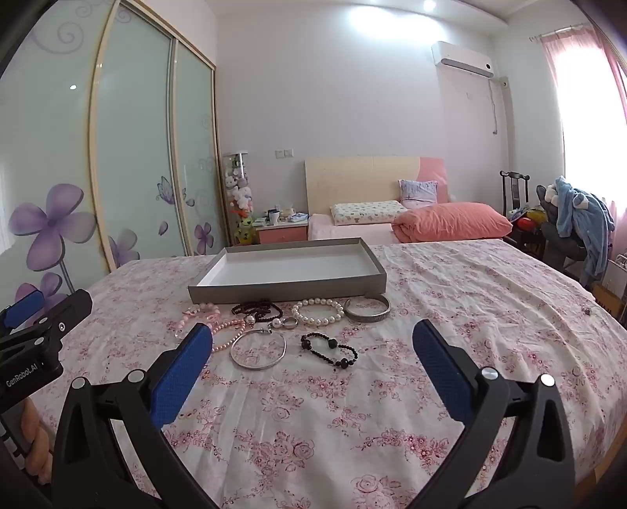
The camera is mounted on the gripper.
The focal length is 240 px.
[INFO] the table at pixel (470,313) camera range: 28cm
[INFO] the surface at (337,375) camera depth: 22cm
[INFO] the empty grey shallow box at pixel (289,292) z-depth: 36cm
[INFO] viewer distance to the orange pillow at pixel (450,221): 117cm
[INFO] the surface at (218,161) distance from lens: 220cm
